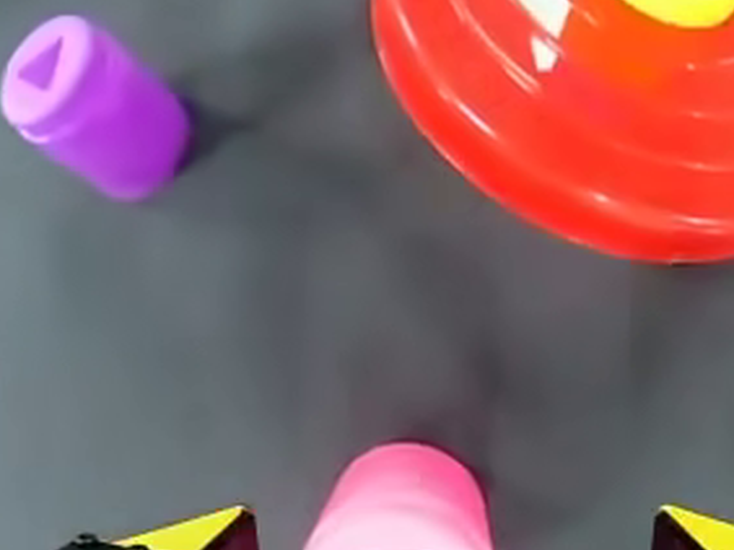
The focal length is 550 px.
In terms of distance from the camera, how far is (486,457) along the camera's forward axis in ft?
0.44

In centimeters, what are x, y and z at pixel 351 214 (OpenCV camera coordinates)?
(-0.4, -1.6, 14.8)

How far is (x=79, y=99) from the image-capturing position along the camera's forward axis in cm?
11.2

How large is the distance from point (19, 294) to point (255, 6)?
122 mm

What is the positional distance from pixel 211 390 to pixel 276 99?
85mm

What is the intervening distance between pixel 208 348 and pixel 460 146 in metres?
0.09

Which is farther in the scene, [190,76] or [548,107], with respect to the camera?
[190,76]

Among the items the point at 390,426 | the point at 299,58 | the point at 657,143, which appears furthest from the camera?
the point at 299,58

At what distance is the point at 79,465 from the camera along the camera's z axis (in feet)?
0.48

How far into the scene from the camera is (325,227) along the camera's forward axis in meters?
0.15

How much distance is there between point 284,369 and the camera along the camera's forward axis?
0.14 meters

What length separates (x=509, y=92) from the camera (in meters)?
0.12

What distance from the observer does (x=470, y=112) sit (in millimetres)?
125

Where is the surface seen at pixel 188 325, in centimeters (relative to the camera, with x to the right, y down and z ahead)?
(-5.1, 1.3, 14.9)

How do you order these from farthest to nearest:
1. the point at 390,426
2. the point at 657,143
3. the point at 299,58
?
the point at 299,58 → the point at 390,426 → the point at 657,143

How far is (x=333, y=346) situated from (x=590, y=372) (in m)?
0.07

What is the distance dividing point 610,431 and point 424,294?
62 mm

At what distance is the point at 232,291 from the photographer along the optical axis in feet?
0.49

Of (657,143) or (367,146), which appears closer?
(657,143)

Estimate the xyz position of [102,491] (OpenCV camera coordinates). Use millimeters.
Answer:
(-84, 63, 146)

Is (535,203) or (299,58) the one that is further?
(299,58)

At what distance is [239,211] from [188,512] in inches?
3.39

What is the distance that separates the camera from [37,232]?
0.16m
